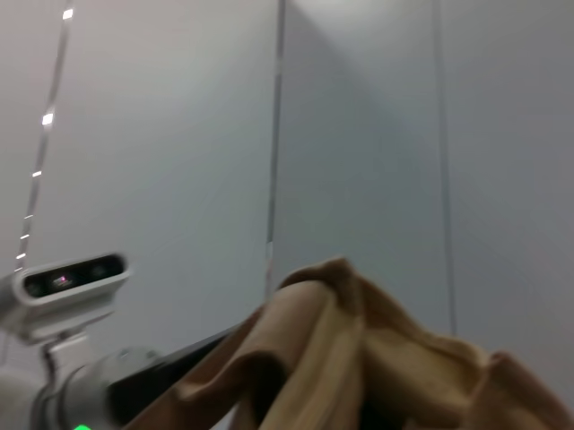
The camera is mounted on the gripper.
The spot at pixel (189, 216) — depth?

~905 mm

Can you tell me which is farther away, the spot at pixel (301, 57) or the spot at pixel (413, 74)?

the spot at pixel (301, 57)

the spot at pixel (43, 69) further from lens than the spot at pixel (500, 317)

yes

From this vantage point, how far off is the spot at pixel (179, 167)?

~913 mm

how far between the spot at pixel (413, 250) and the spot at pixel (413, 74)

~255 mm

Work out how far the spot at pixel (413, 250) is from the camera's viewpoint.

~709 mm

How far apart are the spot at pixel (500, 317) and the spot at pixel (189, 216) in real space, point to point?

~518 mm

